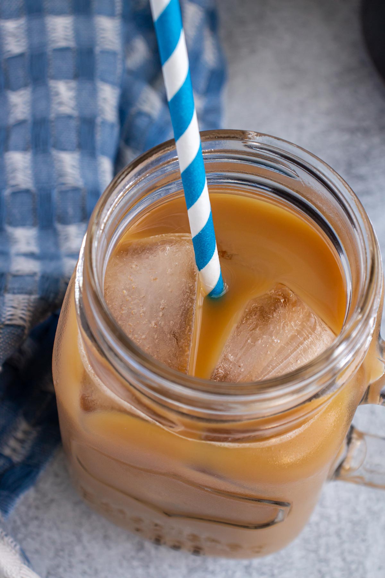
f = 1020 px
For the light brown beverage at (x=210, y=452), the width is 7 cm.
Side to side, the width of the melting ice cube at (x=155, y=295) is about 2 cm.
